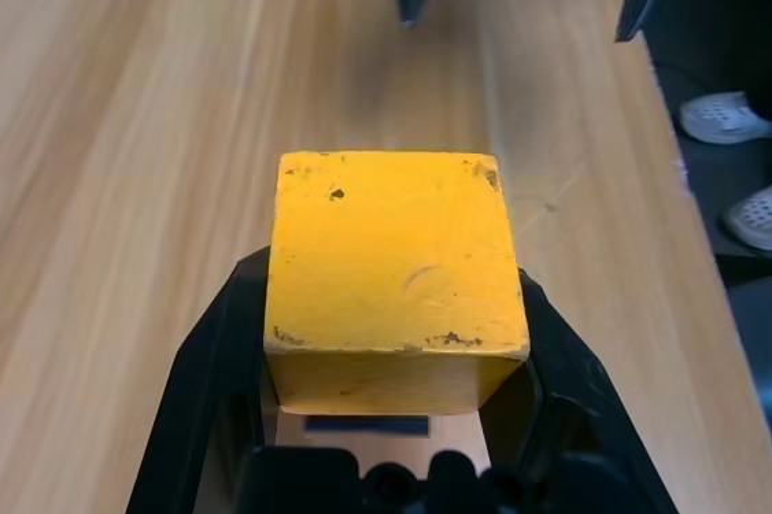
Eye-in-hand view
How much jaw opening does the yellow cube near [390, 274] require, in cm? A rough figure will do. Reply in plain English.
The true width of the yellow cube near [390, 274] is 4 cm.
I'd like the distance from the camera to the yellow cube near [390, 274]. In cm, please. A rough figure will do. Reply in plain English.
The depth of the yellow cube near [390, 274] is 9 cm.
